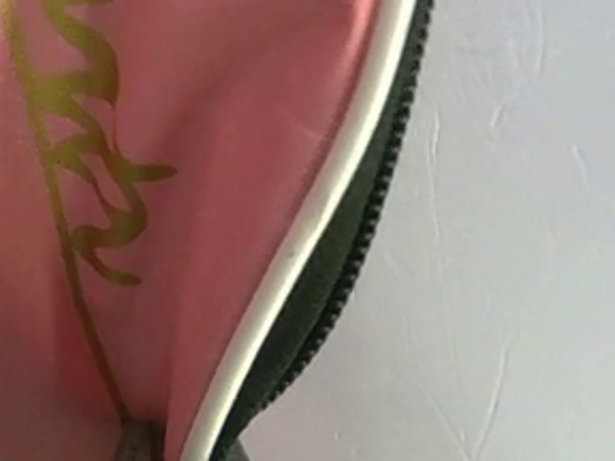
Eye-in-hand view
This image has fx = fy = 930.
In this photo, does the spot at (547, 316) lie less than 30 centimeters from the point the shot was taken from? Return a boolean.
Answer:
False
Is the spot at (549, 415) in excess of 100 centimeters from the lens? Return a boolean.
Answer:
False
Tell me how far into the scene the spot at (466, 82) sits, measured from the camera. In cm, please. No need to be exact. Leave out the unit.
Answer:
73
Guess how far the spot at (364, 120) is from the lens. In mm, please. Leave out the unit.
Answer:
104
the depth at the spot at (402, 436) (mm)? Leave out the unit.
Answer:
762
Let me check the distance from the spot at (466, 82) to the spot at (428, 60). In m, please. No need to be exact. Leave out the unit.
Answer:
0.03
